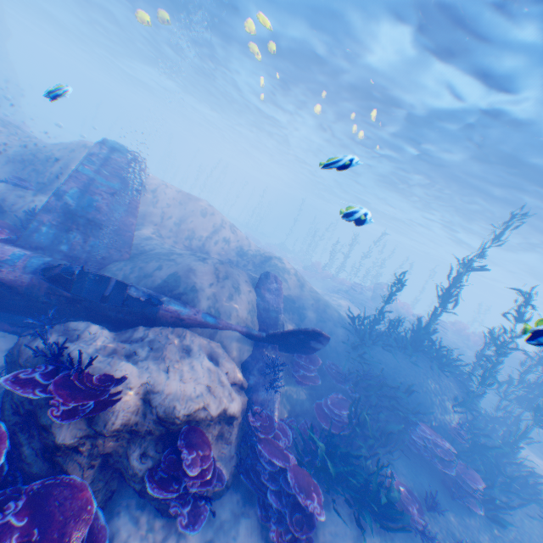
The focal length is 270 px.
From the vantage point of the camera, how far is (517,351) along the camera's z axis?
18562 mm

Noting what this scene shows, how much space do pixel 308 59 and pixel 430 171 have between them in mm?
12210

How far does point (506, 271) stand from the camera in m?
38.6

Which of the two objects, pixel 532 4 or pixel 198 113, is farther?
pixel 198 113

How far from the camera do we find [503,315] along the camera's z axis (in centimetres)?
967

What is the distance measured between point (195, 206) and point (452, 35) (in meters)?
11.7

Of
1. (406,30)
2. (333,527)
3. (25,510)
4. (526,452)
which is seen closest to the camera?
(25,510)

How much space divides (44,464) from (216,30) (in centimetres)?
2233

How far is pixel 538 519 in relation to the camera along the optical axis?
27.2ft

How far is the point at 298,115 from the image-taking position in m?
23.5

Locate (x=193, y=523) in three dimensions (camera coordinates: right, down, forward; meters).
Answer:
(-1.30, 4.24, 4.56)

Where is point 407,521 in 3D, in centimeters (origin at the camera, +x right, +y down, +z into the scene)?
(316, 580, 630)

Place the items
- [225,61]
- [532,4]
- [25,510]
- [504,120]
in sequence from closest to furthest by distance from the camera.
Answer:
[25,510] < [532,4] < [504,120] < [225,61]

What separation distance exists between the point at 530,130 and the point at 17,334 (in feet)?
64.1

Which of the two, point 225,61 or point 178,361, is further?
point 225,61

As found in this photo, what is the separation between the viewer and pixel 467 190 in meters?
20.4

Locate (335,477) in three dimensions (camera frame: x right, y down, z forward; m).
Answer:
(1.58, 5.06, 6.68)

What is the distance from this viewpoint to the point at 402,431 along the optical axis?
8383mm

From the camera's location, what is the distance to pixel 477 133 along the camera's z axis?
13805 millimetres

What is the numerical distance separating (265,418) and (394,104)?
1682 cm

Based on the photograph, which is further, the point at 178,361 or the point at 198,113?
the point at 198,113

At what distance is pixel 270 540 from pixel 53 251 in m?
8.78

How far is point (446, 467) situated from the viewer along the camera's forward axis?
8.07 meters
